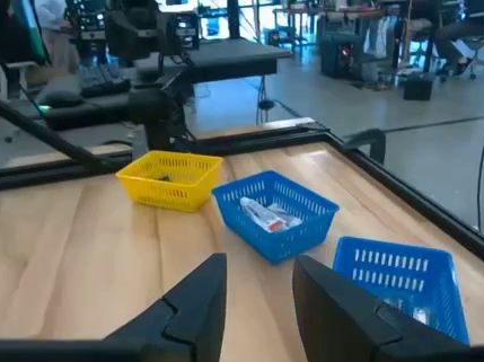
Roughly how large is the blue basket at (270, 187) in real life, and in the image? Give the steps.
Physical size: about 16.6 cm
Opposite edges: (220, 187), (320, 242)
Apparent size = sqrt((320 - 220)^2 + (242 - 187)^2) = 114 px
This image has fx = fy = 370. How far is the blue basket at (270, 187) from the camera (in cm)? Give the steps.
Distance from the camera = focal length * physical size / apparent size = 370 * 16.6 / 114 = 53.9 cm
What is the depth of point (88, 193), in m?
0.681
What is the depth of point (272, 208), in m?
0.576
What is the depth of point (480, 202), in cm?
202.6
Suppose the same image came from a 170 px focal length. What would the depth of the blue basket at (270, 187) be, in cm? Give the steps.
Distance from the camera = focal length * physical size / apparent size = 170 * 16.6 / 114 = 24.8 cm
